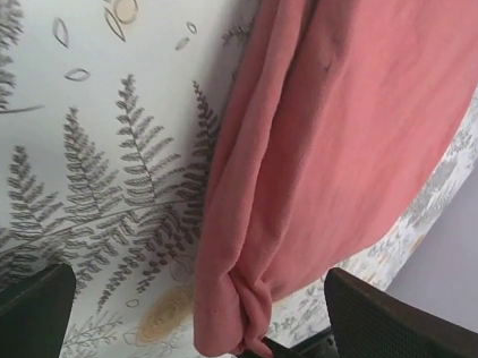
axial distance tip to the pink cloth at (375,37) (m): 0.073
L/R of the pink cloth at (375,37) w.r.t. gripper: right
